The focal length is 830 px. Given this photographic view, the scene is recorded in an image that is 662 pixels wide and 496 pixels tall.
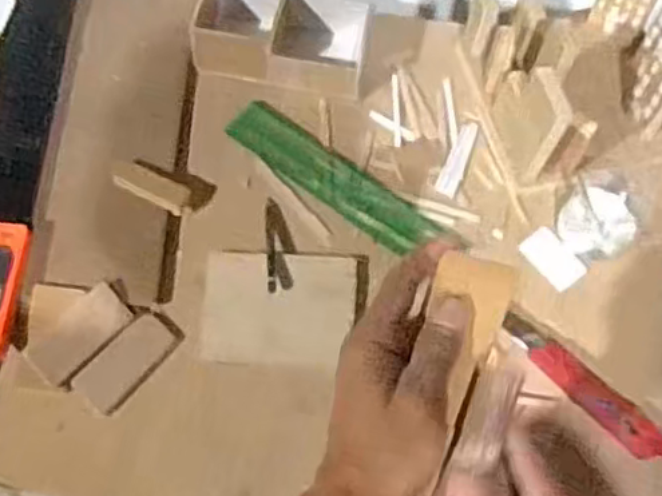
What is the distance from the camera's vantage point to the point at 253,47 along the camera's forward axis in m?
0.785

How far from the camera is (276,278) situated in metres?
0.702

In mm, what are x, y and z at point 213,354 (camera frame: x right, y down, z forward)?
(-99, 90, 685)

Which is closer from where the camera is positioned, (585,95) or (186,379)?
(186,379)

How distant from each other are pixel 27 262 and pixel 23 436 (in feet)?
0.474

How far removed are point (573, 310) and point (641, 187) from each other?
0.130 m

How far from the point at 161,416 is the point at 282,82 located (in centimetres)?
33.7

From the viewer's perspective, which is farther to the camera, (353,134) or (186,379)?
(353,134)

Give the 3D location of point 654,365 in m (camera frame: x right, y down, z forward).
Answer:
(0.272, 0.100, 0.712)

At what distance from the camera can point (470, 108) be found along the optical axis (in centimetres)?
80.0

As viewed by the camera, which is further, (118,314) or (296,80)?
(296,80)

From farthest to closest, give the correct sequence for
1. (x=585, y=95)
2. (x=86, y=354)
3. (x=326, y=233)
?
1. (x=585, y=95)
2. (x=326, y=233)
3. (x=86, y=354)

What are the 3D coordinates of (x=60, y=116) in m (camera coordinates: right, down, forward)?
(-0.246, -0.119, 0.744)

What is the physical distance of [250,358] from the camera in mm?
687

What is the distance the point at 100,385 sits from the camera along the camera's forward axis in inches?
26.35

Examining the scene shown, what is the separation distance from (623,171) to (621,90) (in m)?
0.090

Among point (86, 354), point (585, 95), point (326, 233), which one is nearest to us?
point (86, 354)

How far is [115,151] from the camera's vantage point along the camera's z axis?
73.6cm

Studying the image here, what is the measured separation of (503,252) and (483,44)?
0.193m

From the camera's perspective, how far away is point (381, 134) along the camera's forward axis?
782 millimetres

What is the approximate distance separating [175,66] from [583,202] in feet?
1.298

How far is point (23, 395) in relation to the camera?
25.99 inches

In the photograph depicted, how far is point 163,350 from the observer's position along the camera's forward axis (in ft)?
2.251
